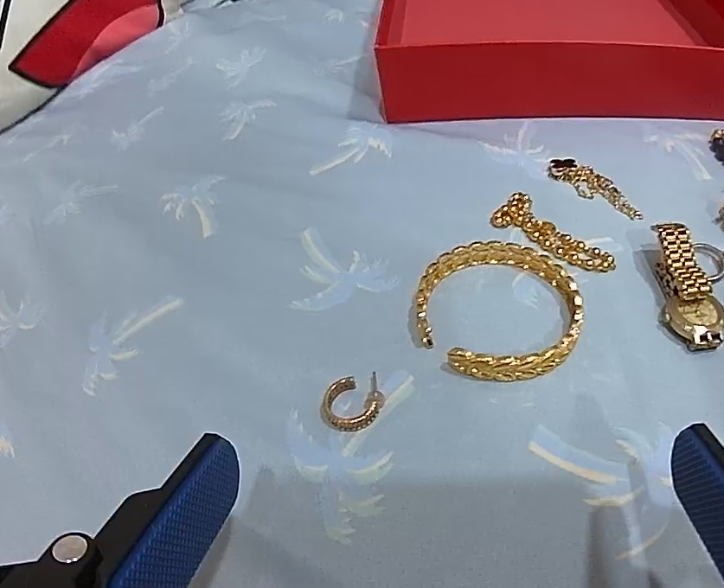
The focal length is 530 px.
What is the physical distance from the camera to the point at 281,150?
283mm

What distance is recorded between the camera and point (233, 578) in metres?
0.13

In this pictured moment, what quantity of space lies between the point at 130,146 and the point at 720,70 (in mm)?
367

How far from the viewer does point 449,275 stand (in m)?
0.20

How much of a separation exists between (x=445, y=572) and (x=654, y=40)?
379mm

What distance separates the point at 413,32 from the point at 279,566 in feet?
1.19

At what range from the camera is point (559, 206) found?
0.709 ft

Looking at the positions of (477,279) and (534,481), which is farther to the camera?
(477,279)

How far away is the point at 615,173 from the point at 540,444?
0.493 ft

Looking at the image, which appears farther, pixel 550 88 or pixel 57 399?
pixel 550 88

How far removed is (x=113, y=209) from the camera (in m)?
0.27

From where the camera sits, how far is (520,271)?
0.19 meters

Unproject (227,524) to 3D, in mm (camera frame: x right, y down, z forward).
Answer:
(-40, 66, 140)

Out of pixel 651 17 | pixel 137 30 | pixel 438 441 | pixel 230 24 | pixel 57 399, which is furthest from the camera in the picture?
pixel 137 30

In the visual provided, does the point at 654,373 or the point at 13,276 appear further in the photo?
the point at 13,276

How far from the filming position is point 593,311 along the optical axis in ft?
0.57

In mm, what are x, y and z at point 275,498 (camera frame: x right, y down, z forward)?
(-26, 58, 144)

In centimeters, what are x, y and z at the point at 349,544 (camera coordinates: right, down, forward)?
(-0.5, 6.7, 13.1)

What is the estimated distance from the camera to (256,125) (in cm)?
31.1

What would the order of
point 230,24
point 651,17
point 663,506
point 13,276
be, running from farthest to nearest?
point 230,24 → point 651,17 → point 13,276 → point 663,506

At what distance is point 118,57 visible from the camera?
45.3 centimetres

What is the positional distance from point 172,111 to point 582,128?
0.28 meters

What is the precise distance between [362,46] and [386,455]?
0.32 metres
